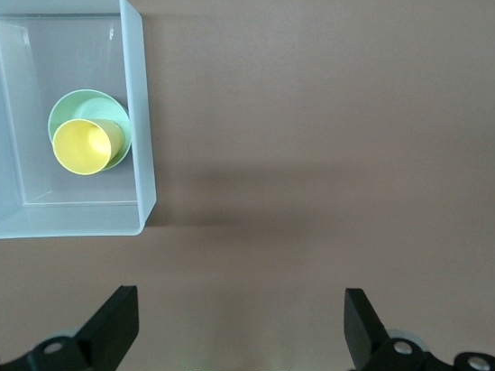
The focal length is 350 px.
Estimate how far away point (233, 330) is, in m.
0.650
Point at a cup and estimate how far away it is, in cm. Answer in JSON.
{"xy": [85, 143], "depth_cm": 51.3}
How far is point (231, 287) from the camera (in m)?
0.628
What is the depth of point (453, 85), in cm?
55.5
